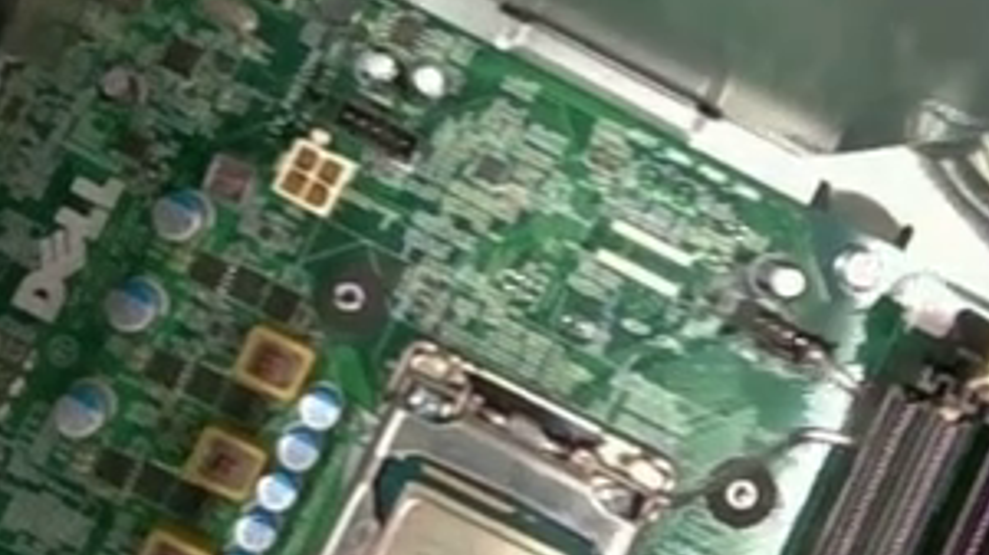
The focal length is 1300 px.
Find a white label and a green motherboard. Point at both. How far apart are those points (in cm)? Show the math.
White label: pixel (37, 293), depth: about 21.9 cm
Green motherboard: pixel (119, 504), depth: about 21.8 cm
Offset across the image: about 3.8 cm
Depth offset = 21.9 - 21.8 = 0.1 cm
Distance = sqrt(offset across the image^2 + depth offset^2) = sqrt(3.8^2 + 0.1^2) = 3.8 cm
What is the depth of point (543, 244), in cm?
22.5
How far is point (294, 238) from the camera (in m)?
0.22
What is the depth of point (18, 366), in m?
0.22
